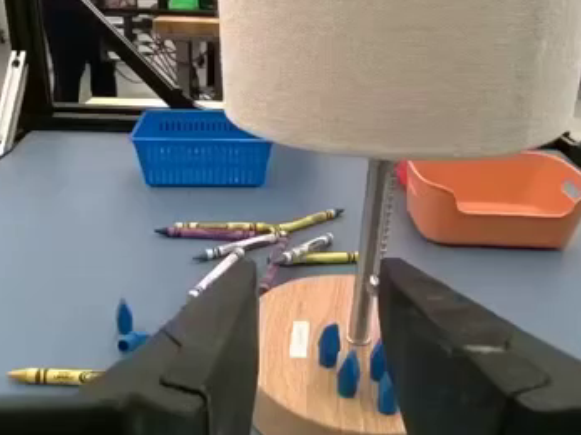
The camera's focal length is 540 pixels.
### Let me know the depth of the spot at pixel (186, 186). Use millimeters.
about 585 millimeters

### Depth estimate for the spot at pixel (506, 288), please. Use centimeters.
about 43.4 centimeters

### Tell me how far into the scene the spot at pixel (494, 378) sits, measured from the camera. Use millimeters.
about 67 millimeters

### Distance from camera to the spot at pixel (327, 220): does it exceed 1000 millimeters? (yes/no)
no

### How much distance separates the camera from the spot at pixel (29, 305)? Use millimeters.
about 380 millimeters

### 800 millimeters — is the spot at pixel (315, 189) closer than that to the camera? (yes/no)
yes

